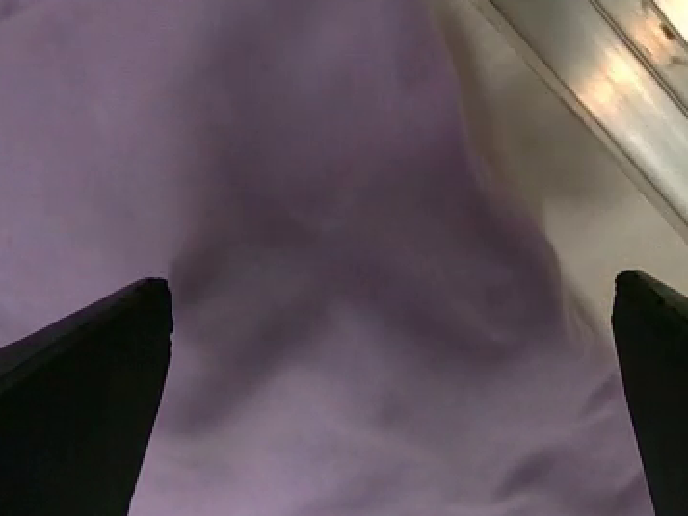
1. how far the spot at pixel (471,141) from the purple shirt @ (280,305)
~54 millimetres
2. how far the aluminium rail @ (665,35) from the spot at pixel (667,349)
~83 millimetres
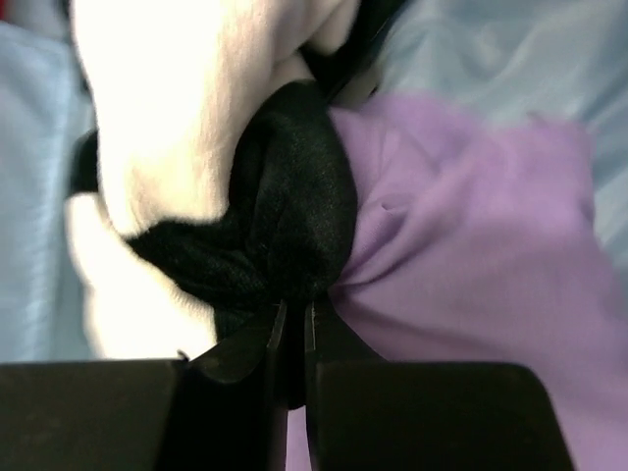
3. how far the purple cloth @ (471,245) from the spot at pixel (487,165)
~36 millimetres
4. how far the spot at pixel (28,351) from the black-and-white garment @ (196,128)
~269 millimetres
